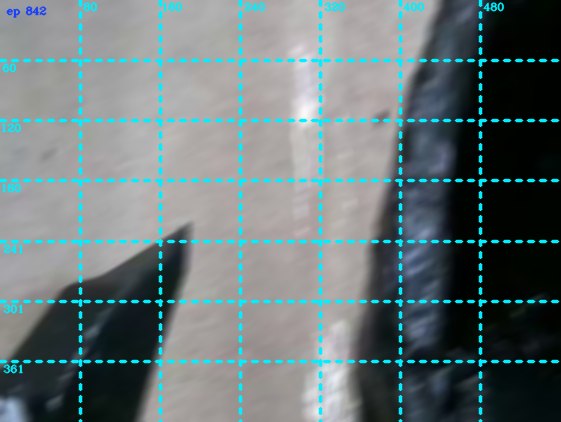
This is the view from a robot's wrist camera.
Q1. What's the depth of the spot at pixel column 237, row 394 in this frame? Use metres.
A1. Along the camera's viewing axis, the spot at pixel column 237, row 394 is 0.350 m out.

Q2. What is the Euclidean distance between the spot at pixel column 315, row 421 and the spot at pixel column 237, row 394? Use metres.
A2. The Euclidean distance from the spot at pixel column 315, row 421 to the spot at pixel column 237, row 394 measures 0.057 m.

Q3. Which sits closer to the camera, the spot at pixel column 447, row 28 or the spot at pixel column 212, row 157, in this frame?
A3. Between the spot at pixel column 212, row 157 and the spot at pixel column 447, row 28, the nearer to the camera turns out to be the spot at pixel column 447, row 28.

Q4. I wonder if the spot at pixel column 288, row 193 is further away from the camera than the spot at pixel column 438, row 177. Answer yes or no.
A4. Yes

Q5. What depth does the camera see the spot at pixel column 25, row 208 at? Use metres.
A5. The depth of the spot at pixel column 25, row 208 is 0.406 m.

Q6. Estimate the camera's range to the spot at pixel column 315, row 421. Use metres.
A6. In this image, the depth of the spot at pixel column 315, row 421 is roughly 0.341 m.

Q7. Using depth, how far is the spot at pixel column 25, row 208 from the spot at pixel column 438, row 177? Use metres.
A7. The 3D distance between the spot at pixel column 25, row 208 and the spot at pixel column 438, row 177 comes to 0.380 m.

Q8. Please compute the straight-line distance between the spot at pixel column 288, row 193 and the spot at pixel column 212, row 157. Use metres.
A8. Measured in 3D, the distance from the spot at pixel column 288, row 193 to the spot at pixel column 212, row 157 is 0.066 m.

